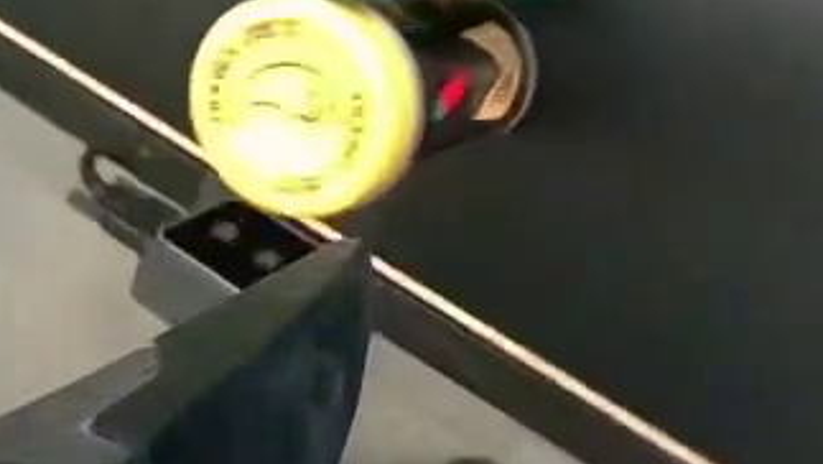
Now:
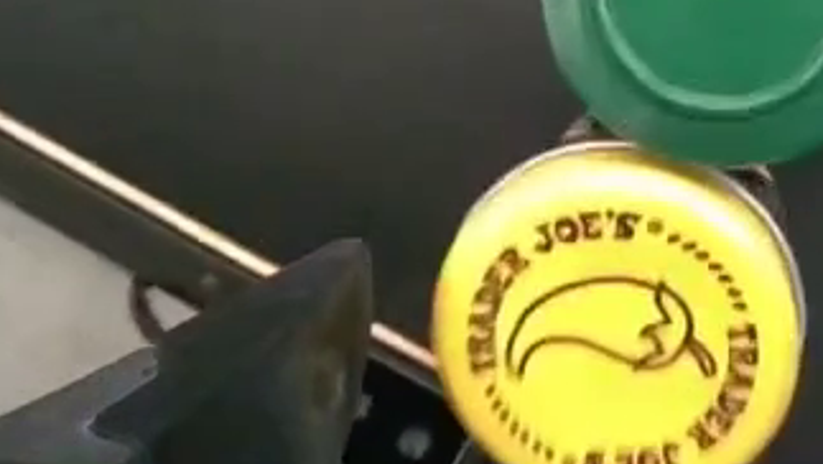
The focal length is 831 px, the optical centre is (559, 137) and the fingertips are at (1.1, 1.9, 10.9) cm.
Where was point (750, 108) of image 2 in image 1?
out of view
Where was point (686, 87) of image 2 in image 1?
out of view
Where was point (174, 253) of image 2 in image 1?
[117, 128]
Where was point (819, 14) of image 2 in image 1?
out of view
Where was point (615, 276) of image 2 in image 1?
[288, 60]
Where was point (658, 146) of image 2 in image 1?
out of view
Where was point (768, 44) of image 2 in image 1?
out of view
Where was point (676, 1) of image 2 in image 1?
out of view
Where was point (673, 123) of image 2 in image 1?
out of view
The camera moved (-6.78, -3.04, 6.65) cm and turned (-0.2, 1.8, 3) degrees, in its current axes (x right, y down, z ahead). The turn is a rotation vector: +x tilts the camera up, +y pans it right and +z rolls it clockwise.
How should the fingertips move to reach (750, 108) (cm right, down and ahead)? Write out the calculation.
In image 1: out of view, so can't triangulate
Depth by eye ≈ 9.3 cm
Right of the camera = (x − centre x) × depth ÷ focal length = (750 − 559) × 9.3 ÷ 831 = 2.1 cm
Down from the camera = (y − centre y) × depth ÷ focal length = (108 − 137) × 9.3 ÷ 831 = -0.3 cm
Offset = (right, down, depth) − fingertips = (2.1, -0.3, 9.3) − (1.1, 1.9, 10.9) = (1.0, -2.2, -1.6) cm
If I closed now, would that point be between the fingertips? no
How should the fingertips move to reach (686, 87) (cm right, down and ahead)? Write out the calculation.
In image 1: out of view, so can't triangulate
Depth by eye ≈ 9.4 cm
Right of the camera = (x − centre x) × depth ÷ focal length = (686 − 559) × 9.4 ÷ 831 = 1.4 cm
Down from the camera = (y − centre y) × depth ÷ focal length = (87 − 137) × 9.4 ÷ 831 = -0.6 cm
Offset = (right, down, depth) − fingertips = (1.4, -0.6, 9.4) − (1.1, 1.9, 10.9) = (0.3, -2.5, -1.5) cm
If I closed now, would that point be between the fingertips? no
